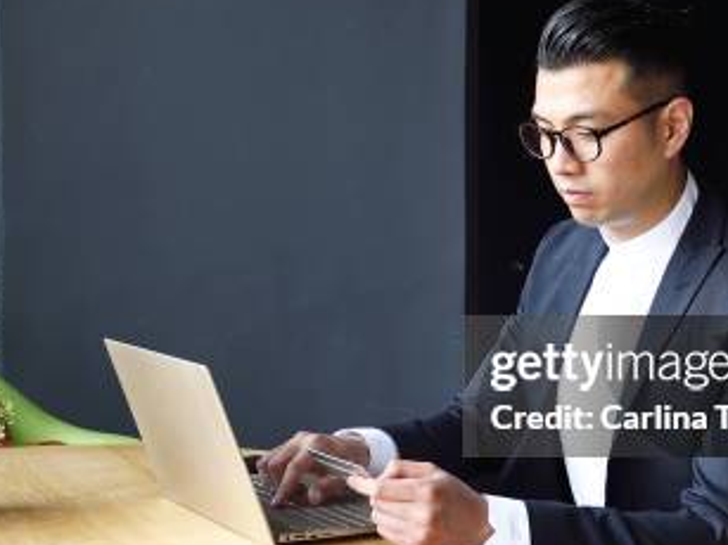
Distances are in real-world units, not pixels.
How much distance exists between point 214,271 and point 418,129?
0.59 metres

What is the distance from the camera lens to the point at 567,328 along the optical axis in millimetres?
2764

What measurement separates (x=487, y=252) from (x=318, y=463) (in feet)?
14.2

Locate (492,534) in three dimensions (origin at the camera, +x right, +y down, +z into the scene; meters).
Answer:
(0.16, 0.33, 2.01)

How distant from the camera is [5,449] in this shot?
276 cm

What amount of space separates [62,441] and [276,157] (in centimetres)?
91

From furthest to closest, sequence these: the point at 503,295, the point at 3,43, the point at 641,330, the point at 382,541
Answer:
the point at 503,295
the point at 3,43
the point at 641,330
the point at 382,541

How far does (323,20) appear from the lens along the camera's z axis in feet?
12.3

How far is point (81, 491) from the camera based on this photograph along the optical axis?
2.36m

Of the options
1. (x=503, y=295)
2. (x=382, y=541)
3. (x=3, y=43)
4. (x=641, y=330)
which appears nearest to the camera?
(x=382, y=541)

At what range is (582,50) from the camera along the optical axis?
248 centimetres

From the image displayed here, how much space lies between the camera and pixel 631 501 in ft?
7.72

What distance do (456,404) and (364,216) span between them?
1105 millimetres

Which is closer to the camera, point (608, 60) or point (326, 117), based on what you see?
point (608, 60)

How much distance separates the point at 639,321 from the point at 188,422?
2.74 ft

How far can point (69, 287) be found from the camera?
12.2 ft

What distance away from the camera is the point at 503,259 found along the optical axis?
6542 millimetres

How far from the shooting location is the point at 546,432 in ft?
8.71

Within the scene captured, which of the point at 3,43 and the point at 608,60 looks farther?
the point at 3,43

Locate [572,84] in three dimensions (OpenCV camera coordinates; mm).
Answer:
(331, -300, 2498)

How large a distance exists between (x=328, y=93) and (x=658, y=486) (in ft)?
5.52

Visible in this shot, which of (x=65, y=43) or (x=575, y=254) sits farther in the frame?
(x=65, y=43)

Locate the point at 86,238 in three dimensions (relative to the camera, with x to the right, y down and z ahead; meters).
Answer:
(-0.66, -0.08, 3.70)
